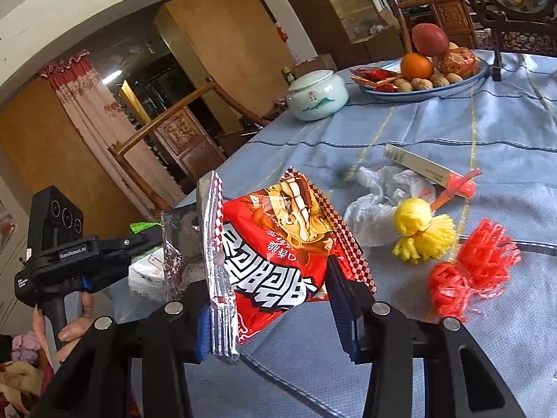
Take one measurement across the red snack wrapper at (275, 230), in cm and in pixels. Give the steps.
Physical size: about 5.8 cm
Opposite edges: (260, 190), (303, 302)
Apparent size = sqrt((303 - 260)^2 + (302 - 190)^2) = 120 px
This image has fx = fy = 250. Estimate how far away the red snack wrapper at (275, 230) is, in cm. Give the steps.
Depth = focal length * physical size / apparent size = 250 * 5.8 / 120 = 12.1 cm
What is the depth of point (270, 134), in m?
0.566
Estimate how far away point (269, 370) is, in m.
0.161
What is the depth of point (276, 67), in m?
2.292
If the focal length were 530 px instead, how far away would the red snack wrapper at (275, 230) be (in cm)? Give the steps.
Depth = focal length * physical size / apparent size = 530 * 5.8 / 120 = 25.6 cm
